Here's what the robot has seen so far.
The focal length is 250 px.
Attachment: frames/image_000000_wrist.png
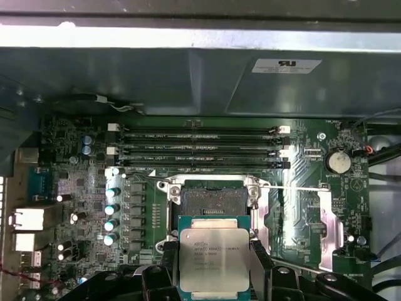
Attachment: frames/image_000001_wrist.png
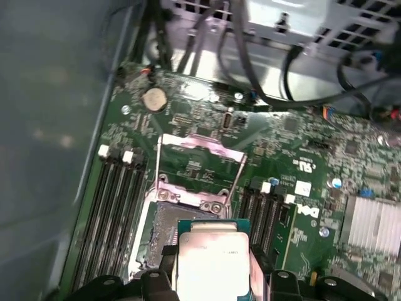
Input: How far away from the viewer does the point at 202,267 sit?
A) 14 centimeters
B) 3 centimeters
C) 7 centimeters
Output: A
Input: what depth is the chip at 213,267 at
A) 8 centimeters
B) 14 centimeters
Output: B
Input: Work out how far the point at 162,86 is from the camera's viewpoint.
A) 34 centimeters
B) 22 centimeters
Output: B
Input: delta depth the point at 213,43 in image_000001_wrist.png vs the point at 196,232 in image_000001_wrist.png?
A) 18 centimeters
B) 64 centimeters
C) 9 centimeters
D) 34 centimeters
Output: C
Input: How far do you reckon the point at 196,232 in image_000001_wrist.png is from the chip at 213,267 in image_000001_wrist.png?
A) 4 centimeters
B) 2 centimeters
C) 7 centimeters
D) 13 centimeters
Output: B
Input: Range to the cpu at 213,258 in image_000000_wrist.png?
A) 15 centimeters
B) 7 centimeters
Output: A
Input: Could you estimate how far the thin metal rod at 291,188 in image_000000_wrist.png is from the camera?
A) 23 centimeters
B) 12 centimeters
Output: A
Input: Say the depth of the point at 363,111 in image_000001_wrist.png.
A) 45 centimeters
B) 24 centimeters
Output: B
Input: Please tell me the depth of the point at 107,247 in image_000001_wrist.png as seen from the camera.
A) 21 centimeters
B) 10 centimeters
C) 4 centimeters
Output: A
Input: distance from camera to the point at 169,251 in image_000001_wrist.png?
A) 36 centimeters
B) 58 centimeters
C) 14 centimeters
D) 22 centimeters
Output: C
